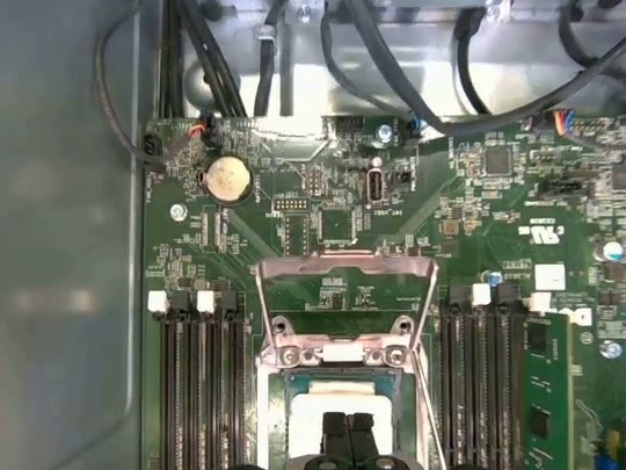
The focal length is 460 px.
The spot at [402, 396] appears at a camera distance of 7.8 in.
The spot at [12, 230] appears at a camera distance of 4.9 in.
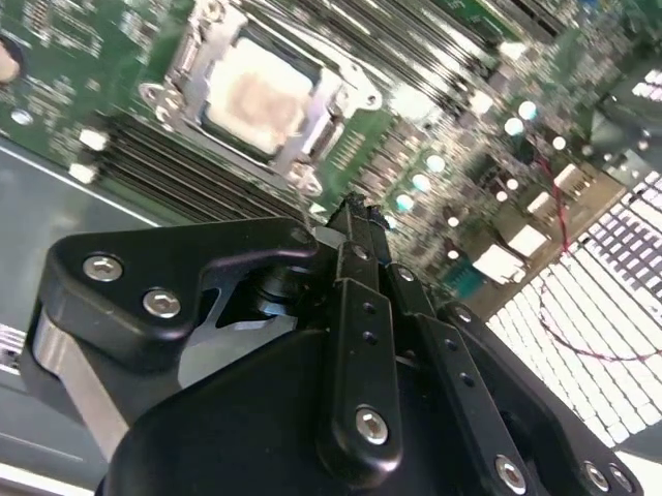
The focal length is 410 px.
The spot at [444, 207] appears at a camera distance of 9.1 in.
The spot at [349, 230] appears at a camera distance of 5.3 in.
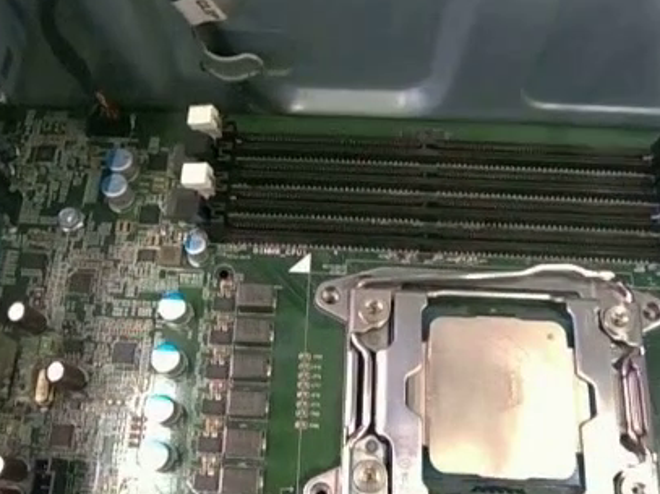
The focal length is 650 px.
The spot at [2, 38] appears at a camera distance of 6.6 in.
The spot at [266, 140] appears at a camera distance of 8.1 in.
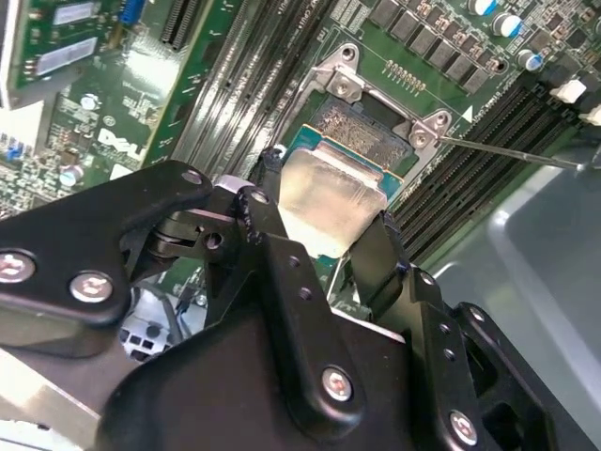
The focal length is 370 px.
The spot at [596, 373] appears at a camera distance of 5.3 in.
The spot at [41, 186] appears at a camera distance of 8.1 in.
